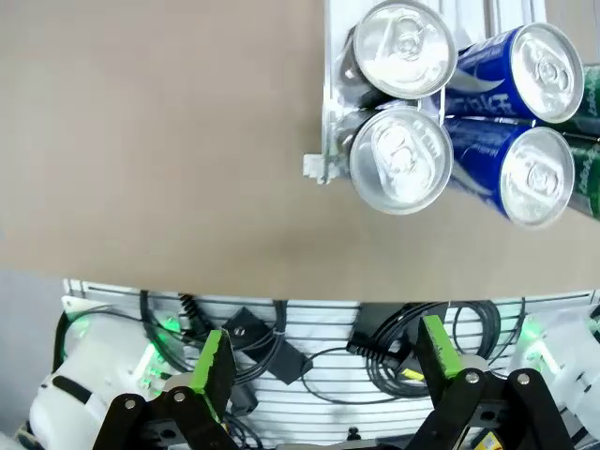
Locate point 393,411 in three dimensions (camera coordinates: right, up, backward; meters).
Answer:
(0.177, -0.343, -0.563)

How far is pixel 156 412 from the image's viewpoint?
90 mm

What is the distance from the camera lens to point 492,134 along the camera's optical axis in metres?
0.156

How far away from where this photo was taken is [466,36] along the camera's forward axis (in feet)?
0.769

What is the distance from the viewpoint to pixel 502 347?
51.3 centimetres

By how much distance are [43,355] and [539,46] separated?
7.905 feet

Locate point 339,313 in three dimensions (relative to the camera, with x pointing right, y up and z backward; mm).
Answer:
(60, -126, -496)

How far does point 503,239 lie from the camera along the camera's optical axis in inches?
11.77

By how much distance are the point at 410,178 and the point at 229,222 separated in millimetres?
187

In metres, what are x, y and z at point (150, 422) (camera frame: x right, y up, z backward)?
(-0.046, -0.060, -0.086)

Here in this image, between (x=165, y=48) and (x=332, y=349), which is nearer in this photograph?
(x=165, y=48)

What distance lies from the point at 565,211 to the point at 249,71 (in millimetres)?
347

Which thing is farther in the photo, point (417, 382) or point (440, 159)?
point (417, 382)

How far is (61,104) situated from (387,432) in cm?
75.1

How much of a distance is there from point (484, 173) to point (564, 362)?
0.506 metres

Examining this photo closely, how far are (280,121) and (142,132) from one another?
12.8 centimetres

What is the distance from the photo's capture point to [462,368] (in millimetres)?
94

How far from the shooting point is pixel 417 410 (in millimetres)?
562

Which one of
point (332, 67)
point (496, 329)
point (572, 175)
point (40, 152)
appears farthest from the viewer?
point (496, 329)

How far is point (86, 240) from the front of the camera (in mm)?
316

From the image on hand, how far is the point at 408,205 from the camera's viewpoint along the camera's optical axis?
164 mm

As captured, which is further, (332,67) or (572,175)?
(332,67)

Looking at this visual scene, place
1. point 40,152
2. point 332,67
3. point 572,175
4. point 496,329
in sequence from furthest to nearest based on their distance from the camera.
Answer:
point 496,329
point 40,152
point 332,67
point 572,175
